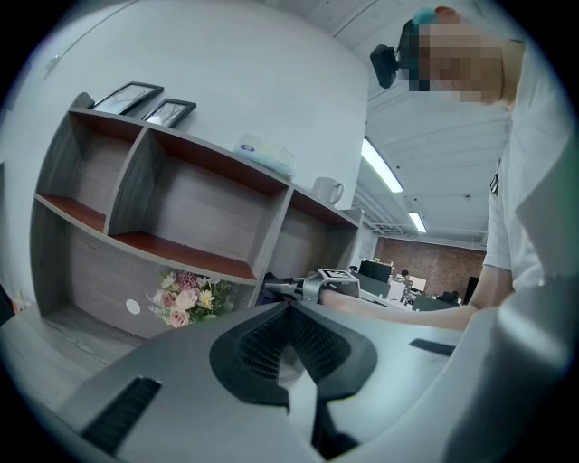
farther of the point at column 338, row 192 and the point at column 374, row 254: The point at column 374, row 254
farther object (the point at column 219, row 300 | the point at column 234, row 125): The point at column 234, row 125
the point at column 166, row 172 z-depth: 0.266 m
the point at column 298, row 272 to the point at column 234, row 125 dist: 0.515 m
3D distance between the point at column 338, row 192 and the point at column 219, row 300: 0.421 m
